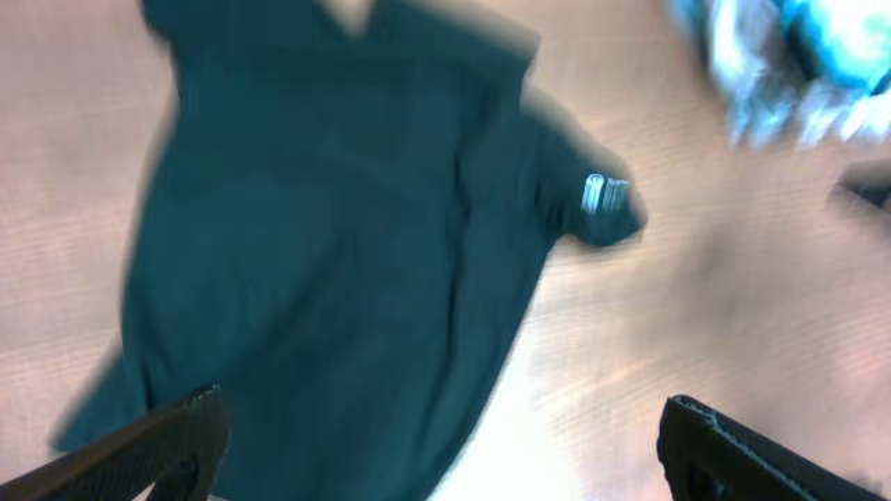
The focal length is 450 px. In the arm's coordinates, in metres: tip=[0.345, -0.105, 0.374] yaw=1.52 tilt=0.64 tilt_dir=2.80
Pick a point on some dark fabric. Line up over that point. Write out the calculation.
Dark fabric: pixel (366, 194)
Spot straight below the gripper: (368, 340)
Offset right in the image ≈ -0.007 m
Offset up in the image ≈ 0.154 m
Image right, in the arm's axes = (cos(yaw), sin(yaw)) = (cos(1.52), sin(1.52)) = (0.051, 0.999)
Image up, in the arm's axes = (-sin(yaw), cos(yaw)) = (-0.999, 0.051)
Move = offset right * image right + offset up * image up = -0.007 * (0.051, 0.999) + 0.154 * (-0.999, 0.051) = (-0.154, 0.001) m
Goal = tip + move = (0.345, -0.105) + (-0.154, 0.001) = (0.191, -0.104) m
Distance to move = sqrt((-0.154)^2 + 0.001^2) = 0.154 m
Already lined up (within 0.02 m)? 0.154 >= 0.02, so no
